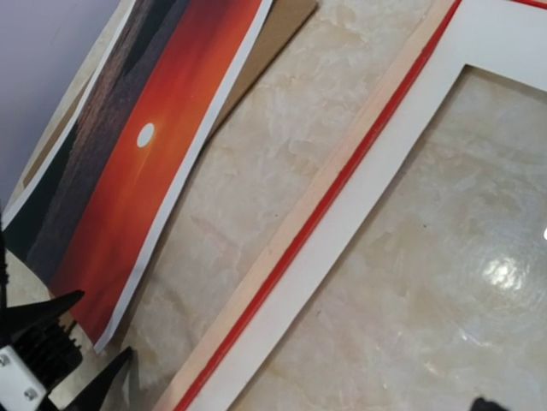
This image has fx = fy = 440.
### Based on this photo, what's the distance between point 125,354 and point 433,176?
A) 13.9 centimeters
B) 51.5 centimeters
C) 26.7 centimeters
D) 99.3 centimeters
C

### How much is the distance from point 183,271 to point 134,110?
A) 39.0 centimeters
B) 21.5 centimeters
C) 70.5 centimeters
B

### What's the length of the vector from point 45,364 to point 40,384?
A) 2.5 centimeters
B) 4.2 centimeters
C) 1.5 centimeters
C

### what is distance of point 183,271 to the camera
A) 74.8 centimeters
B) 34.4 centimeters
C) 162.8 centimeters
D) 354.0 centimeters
B

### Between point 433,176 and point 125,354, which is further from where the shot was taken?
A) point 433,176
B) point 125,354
B

